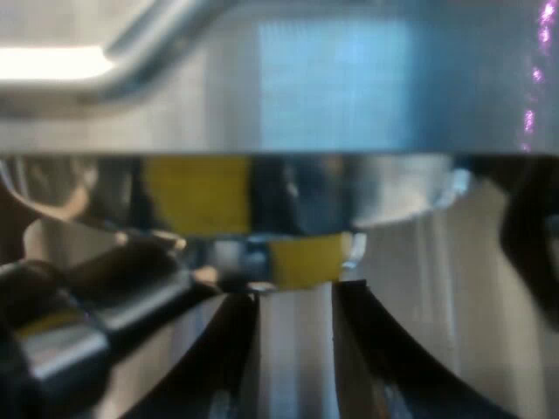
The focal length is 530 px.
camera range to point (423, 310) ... 19.9 cm.
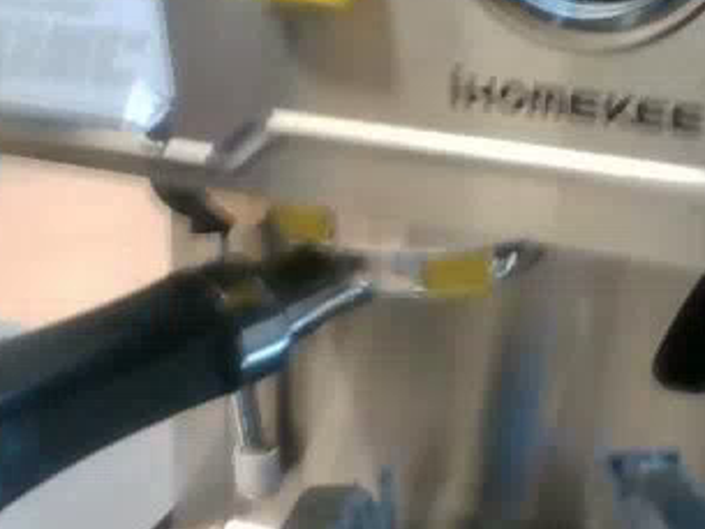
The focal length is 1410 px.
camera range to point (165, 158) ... 24.6 cm.
